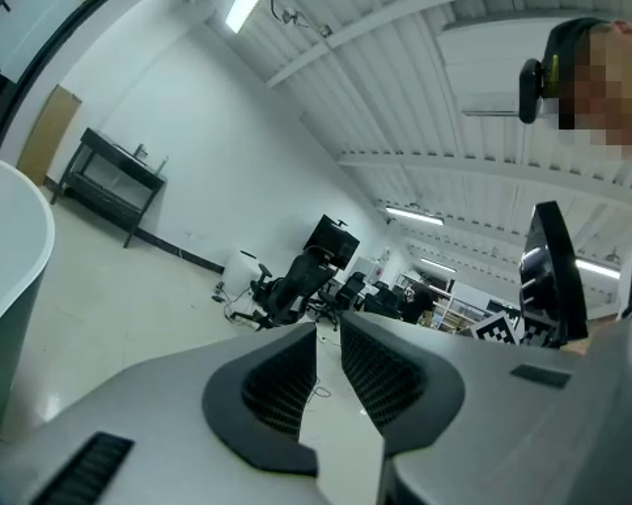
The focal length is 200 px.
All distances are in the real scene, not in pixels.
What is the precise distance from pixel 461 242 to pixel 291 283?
4257 mm

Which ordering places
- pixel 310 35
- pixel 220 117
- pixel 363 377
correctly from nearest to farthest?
pixel 363 377 → pixel 310 35 → pixel 220 117

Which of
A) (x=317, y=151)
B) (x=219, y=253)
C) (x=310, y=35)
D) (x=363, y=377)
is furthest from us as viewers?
(x=317, y=151)

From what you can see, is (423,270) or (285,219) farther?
(423,270)

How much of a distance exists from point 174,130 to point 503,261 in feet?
20.93

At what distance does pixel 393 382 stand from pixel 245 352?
6.1 centimetres

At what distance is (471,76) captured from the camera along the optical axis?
76.6cm

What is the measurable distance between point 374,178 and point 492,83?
288.9 centimetres

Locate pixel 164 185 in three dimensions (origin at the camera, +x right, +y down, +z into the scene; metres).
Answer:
(-1.897, -0.763, 2.032)

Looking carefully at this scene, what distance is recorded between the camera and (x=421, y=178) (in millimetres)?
2714

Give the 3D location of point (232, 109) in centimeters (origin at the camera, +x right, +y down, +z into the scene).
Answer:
(-114.9, -184.8, 209.2)

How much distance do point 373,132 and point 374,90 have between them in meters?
0.72

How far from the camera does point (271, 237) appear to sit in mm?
3206

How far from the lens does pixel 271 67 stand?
1977 millimetres

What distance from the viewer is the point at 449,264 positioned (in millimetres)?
4779

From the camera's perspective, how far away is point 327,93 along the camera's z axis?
2064 mm

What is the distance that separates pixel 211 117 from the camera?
2.00 metres

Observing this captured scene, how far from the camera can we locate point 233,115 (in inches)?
84.18

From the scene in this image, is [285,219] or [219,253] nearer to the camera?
[219,253]

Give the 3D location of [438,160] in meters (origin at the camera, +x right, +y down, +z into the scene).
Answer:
(1.553, -1.124, 2.037)

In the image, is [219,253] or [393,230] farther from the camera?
[393,230]

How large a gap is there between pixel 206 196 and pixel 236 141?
847 mm

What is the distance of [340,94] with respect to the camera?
198.1cm
